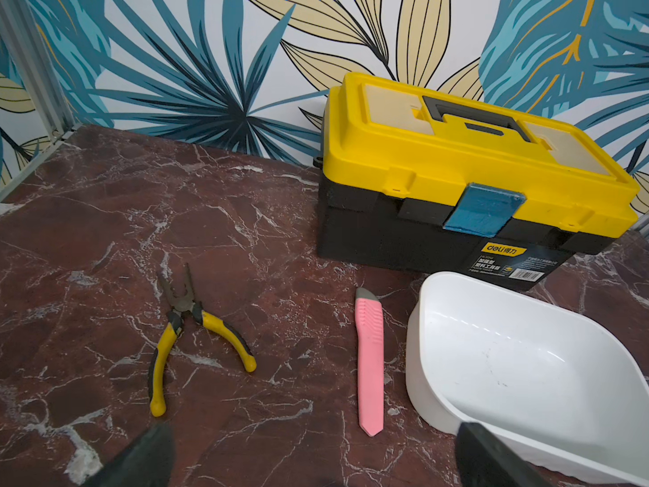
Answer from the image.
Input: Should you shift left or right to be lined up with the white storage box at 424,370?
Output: Right.
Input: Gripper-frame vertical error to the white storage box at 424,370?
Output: Down by 4.5 in.
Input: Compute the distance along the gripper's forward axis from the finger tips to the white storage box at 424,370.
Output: 5.5 in.
